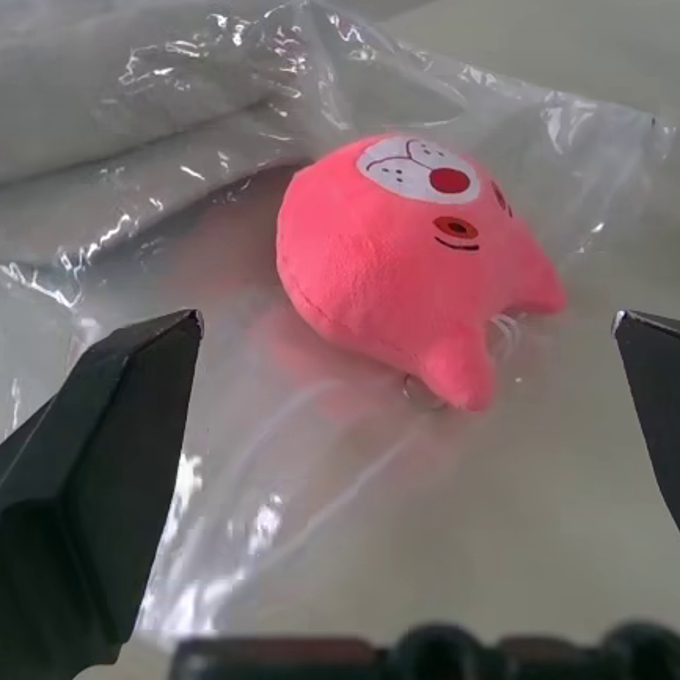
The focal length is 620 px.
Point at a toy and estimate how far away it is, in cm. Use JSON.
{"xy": [407, 266], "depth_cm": 16.9}
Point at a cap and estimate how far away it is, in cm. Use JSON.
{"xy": [46, 99], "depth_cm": 19.1}
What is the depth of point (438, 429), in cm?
18.3
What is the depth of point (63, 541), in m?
0.06
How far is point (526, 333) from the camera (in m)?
0.21
